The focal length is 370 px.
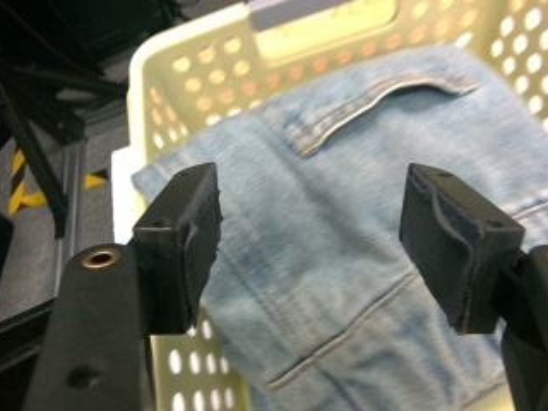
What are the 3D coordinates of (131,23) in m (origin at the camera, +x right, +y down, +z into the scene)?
(-0.478, -0.611, 1.254)

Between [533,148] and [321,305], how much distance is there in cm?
11.4

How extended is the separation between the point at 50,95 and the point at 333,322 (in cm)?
133.2

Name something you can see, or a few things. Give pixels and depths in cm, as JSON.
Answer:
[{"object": "perforated basket", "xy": [206, 64], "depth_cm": 21.5}]

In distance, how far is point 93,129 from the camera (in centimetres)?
129.9

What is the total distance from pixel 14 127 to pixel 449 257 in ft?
4.12

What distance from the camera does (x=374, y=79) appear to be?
16.9 centimetres

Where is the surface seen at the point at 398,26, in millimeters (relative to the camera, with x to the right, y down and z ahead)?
(72, -103, 212)

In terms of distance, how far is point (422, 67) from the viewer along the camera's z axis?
0.580ft

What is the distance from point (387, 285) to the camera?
0.14 m

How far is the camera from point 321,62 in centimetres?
22.5

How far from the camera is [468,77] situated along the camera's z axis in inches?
6.93

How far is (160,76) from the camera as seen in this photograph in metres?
0.21

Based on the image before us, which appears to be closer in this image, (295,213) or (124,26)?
(295,213)

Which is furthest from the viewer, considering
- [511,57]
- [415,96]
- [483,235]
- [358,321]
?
[511,57]

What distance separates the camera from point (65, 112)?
123.2cm

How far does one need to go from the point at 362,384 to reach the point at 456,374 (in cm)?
3.3

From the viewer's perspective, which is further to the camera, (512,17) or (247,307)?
(512,17)
